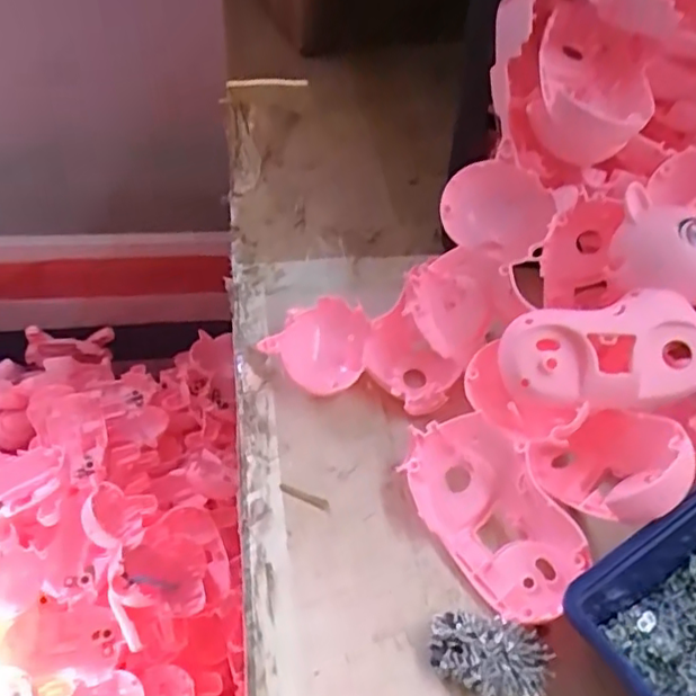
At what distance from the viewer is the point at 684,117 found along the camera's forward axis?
1.418 feet

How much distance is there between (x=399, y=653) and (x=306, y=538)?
0.080 metres

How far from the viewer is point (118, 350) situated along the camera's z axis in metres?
1.186

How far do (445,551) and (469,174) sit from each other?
0.740 ft

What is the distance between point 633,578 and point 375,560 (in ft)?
0.444

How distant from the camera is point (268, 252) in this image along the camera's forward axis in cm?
56.0

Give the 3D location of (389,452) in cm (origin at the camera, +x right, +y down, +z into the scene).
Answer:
(2.6, 6.5, 42.6)

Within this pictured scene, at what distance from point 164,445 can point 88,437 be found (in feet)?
0.362

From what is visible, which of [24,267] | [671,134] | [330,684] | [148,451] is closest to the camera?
[330,684]

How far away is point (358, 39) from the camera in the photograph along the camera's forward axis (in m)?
0.699

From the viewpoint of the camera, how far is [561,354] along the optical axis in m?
0.377

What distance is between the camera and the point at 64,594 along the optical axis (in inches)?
25.83

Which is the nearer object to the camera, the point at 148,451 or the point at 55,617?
the point at 55,617

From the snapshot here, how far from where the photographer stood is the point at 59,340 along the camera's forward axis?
1.093 metres

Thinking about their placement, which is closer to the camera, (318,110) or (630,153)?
(630,153)

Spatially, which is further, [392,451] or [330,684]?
[392,451]

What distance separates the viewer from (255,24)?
2.494 feet

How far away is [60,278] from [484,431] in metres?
0.857

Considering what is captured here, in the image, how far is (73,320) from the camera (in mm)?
1121

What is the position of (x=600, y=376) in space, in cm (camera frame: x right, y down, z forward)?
(13.7, 1.6, 37.1)

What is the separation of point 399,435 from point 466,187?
161 mm

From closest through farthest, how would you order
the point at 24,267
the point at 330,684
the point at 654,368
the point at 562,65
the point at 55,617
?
the point at 330,684
the point at 654,368
the point at 562,65
the point at 55,617
the point at 24,267

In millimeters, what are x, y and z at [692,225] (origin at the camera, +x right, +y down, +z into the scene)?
(188, -67, 375)
